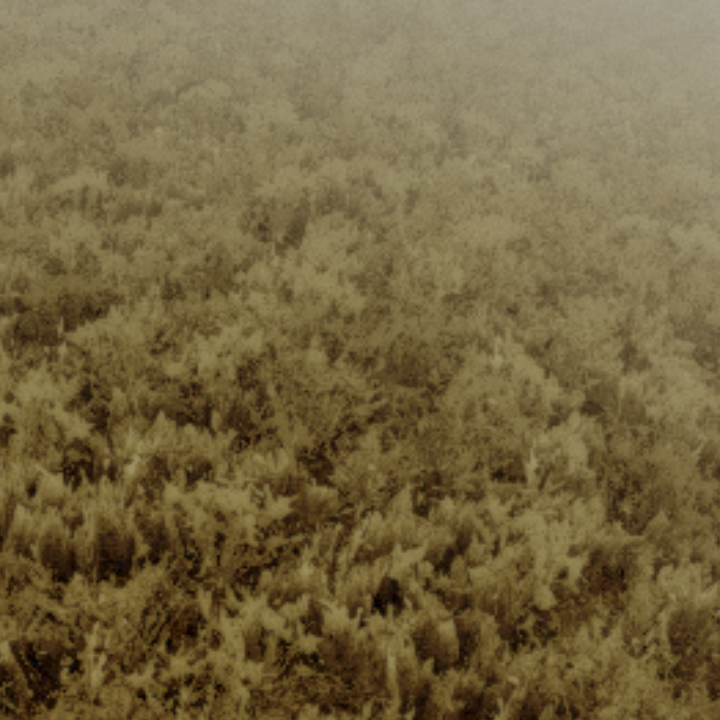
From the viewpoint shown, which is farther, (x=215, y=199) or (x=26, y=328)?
(x=215, y=199)

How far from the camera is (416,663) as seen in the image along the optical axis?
3983 mm

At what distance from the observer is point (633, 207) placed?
8789 mm

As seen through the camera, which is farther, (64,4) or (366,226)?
(64,4)

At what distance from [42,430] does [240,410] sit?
1.14 m

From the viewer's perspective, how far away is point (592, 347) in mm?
6411

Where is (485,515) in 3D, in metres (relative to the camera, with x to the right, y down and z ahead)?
(0.67, 0.81, 4.86)

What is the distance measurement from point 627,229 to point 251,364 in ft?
15.2

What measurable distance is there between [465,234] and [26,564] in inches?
176

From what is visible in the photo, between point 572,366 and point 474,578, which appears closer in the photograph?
point 474,578

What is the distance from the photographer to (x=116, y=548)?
4.51 m

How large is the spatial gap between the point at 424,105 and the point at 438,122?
290 millimetres

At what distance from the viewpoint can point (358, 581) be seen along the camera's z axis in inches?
165

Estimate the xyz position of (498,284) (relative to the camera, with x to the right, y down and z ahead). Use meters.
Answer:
(1.12, -0.64, 7.06)

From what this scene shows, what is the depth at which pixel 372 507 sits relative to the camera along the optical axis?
5181 millimetres

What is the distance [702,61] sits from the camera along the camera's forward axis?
15.9m

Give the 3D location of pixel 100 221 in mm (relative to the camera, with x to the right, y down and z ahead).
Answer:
(-2149, -1177, 7200)

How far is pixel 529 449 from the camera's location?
17.7 ft

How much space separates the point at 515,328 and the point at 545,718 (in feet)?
11.0

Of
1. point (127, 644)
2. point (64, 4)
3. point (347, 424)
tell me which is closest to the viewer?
point (127, 644)

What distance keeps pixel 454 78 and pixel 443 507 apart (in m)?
7.99

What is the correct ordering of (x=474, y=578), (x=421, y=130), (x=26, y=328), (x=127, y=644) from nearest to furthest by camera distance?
(x=127, y=644) → (x=474, y=578) → (x=26, y=328) → (x=421, y=130)

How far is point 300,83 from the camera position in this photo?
10.5m
